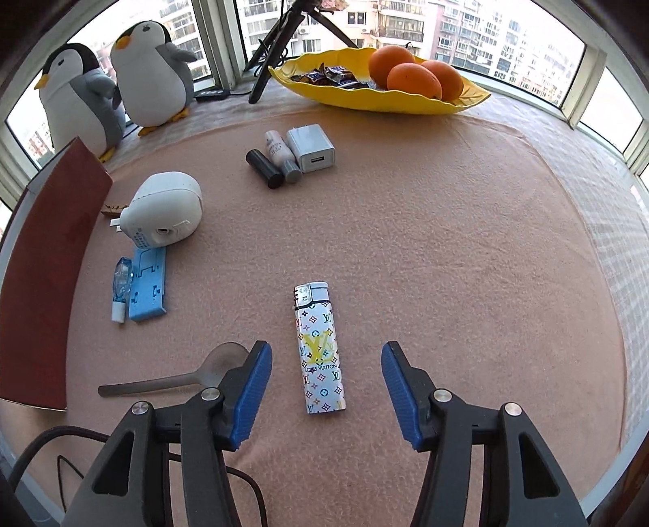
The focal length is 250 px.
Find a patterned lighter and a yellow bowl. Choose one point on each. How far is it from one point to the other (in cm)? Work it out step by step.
Patterned lighter: pixel (319, 347), depth: about 14.4 cm
Yellow bowl: pixel (406, 101), depth: about 20.4 cm
Offset across the image: about 24.4 cm
Depth offset = 20.4 - 14.4 = 6.0 cm
Total distance = sqrt(offset across the image^2 + depth offset^2) = sqrt(24.4^2 + 6.0^2) = 25.1 cm
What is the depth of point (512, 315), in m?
0.154
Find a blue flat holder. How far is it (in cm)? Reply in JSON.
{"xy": [148, 284], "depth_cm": 16.9}
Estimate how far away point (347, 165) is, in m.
0.217
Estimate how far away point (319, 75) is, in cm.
25.6
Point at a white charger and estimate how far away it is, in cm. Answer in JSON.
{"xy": [311, 147], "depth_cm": 19.8}
